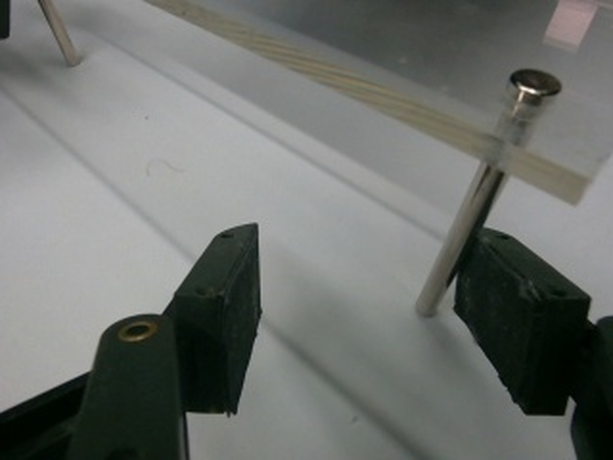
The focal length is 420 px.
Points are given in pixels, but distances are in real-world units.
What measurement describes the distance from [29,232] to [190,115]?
7.5 centimetres

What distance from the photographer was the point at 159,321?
0.212ft

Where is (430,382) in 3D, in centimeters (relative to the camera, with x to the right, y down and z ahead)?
(3.2, 3.9, 10.5)

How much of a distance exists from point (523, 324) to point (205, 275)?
0.177 feet

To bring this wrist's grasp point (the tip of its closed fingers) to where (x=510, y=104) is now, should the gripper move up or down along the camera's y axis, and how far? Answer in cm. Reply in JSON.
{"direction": "up", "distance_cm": 2.6}

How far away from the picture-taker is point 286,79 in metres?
0.185

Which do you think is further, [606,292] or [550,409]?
[606,292]

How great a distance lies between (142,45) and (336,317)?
18.2 cm

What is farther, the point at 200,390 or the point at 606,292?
the point at 606,292

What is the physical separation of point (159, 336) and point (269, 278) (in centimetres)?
6.8

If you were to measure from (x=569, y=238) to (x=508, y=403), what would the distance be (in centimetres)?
5.5

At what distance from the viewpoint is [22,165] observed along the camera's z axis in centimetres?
17.6

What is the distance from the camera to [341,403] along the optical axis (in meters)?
0.106

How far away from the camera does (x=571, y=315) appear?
0.062m

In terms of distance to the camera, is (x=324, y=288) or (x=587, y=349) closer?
(x=587, y=349)

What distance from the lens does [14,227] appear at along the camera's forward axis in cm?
15.7

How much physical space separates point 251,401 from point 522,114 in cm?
9.1

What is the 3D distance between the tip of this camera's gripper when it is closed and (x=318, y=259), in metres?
0.021

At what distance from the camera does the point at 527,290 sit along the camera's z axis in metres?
0.066

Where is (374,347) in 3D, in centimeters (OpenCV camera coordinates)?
(1.9, 3.2, 11.3)

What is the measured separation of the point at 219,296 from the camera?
0.218ft

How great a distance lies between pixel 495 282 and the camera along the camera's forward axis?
2.97 inches

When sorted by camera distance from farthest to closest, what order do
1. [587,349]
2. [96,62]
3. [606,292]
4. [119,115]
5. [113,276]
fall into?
[96,62] > [119,115] > [113,276] > [606,292] > [587,349]

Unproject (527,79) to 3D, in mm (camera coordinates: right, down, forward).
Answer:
(34, -23, 63)

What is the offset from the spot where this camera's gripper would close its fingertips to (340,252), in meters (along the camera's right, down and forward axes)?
(-0.003, 0.001, 0.019)

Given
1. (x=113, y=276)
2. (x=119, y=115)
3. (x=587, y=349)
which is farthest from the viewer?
(x=119, y=115)

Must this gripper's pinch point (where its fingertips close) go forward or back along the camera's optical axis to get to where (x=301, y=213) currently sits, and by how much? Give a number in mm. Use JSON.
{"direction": "forward", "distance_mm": 30}
